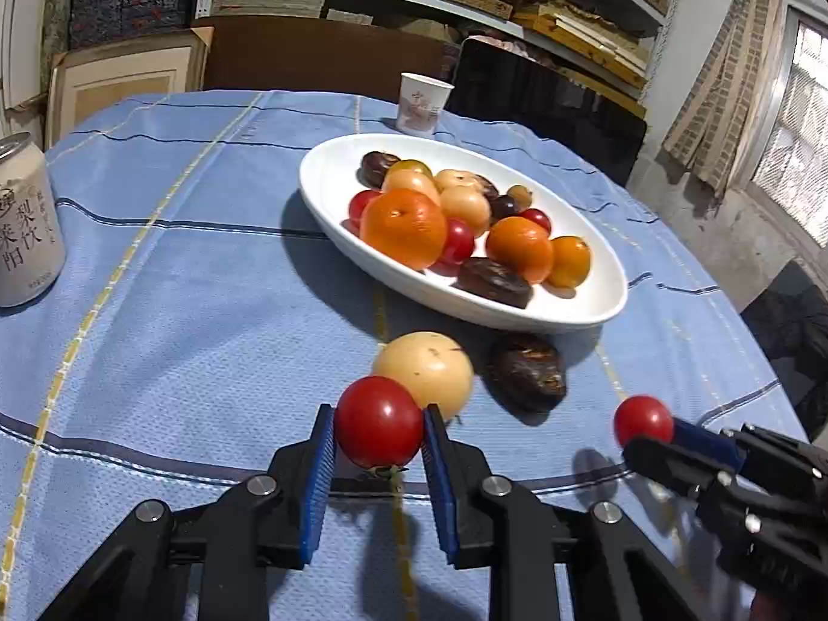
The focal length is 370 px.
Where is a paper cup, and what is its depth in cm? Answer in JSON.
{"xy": [424, 94], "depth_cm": 41.6}
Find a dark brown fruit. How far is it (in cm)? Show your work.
Location: (481, 277)
Endpoints: (460, 268), (531, 294)
Size in the image = √((531 - 460)² + (294 - 268)²) = 76 px
True size ≈ 4.1 cm
Depth = focal length · true size / size in the image = 370 · 4.1 / 76 = 20.0 cm
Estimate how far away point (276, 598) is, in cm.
9.6
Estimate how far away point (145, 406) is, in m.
0.131
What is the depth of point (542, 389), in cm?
16.2
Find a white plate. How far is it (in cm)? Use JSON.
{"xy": [327, 170], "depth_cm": 25.6}
